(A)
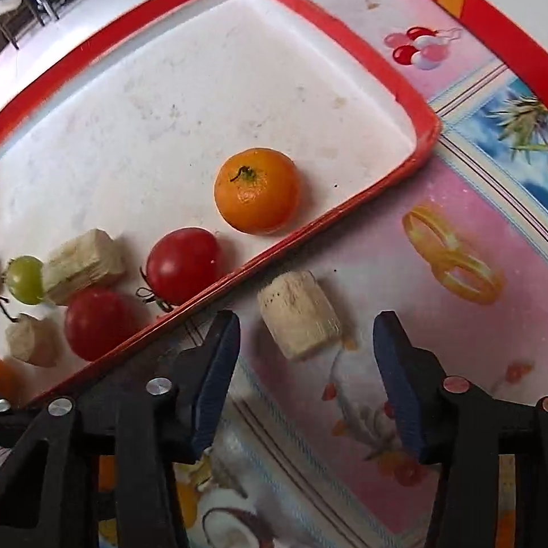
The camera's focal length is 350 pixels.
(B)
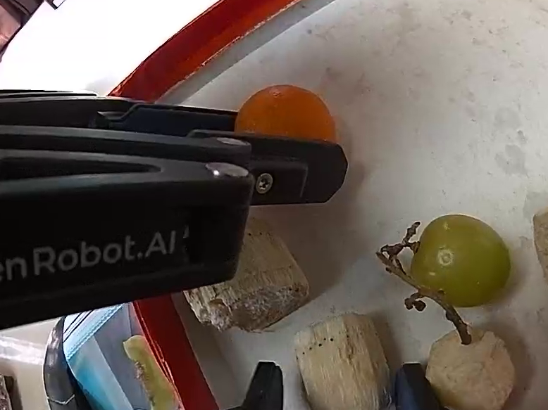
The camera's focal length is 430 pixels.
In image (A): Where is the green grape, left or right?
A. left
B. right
A. left
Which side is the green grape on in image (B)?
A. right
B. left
A. right
